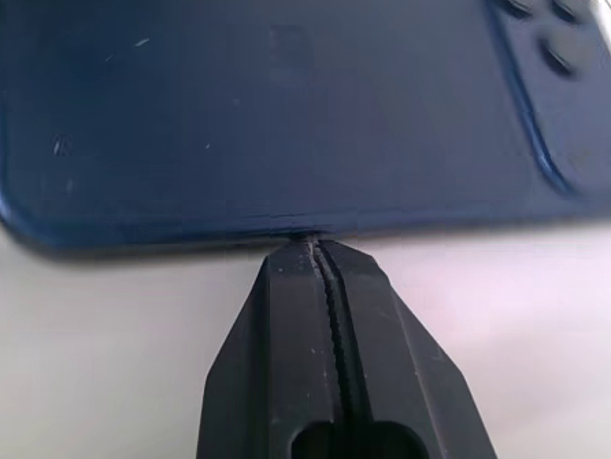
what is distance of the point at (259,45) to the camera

11.0 cm

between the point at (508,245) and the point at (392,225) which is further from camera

The point at (508,245)

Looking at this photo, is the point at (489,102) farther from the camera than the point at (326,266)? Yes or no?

Yes

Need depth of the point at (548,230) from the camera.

14.7 cm

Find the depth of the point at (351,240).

11.0 cm

